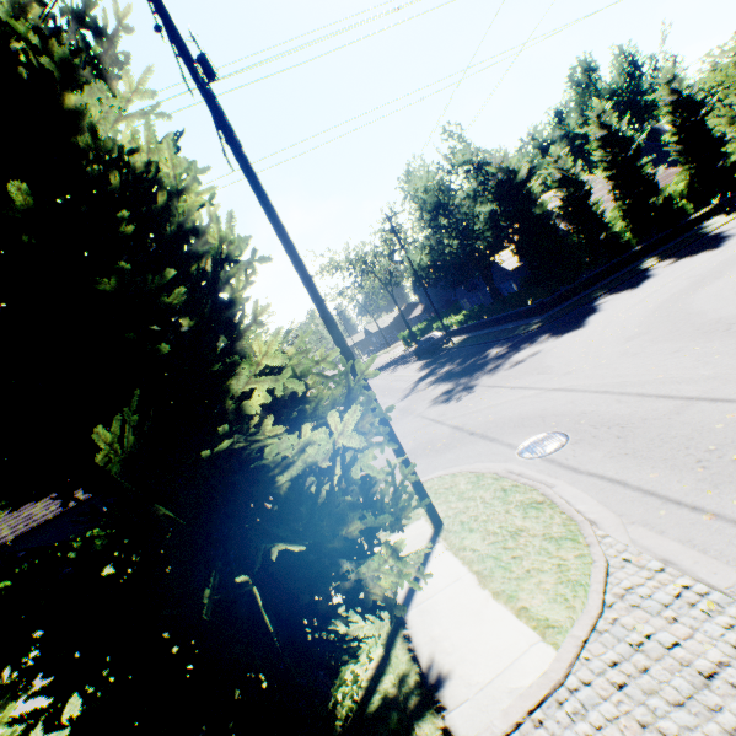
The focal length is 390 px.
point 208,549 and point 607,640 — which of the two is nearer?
point 208,549

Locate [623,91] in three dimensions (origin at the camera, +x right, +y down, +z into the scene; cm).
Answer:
(4464, -4831, 6935)

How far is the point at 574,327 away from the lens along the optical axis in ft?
58.1

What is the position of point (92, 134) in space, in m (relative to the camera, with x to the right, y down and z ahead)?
(-2.58, -2.18, 3.63)

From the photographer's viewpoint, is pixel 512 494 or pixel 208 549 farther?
pixel 512 494

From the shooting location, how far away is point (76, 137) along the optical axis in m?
4.18

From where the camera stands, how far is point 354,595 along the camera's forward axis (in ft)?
13.2

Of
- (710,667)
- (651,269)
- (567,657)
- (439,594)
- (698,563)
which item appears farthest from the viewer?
(651,269)

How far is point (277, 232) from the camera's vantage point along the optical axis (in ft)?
23.5

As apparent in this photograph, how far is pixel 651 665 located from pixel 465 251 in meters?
29.2

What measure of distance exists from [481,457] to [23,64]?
10030 mm

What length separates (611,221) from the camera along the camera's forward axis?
96.9 ft

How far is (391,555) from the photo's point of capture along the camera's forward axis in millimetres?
3829

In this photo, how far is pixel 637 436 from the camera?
24.1 feet

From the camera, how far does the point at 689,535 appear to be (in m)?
4.82

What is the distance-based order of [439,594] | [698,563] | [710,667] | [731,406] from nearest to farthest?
[710,667] → [698,563] → [439,594] → [731,406]

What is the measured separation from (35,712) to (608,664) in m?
5.12

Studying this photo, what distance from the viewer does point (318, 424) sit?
4.54 meters

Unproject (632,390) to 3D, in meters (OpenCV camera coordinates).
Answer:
(6.09, 0.51, 9.19)

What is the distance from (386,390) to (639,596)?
24104mm

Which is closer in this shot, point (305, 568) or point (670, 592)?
point (305, 568)

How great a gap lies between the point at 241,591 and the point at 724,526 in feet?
17.8

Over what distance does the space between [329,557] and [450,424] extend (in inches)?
380
